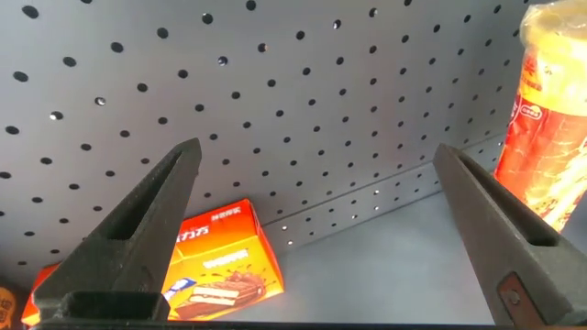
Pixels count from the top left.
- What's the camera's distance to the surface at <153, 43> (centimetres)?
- 15.8 centimetres
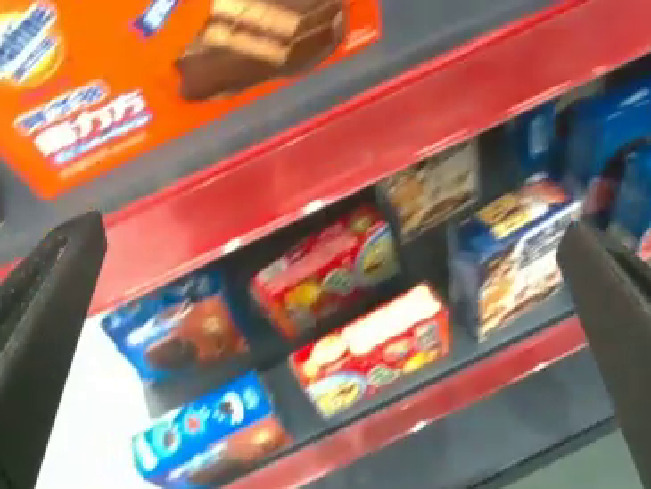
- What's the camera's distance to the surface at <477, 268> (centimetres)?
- 49.7 centimetres
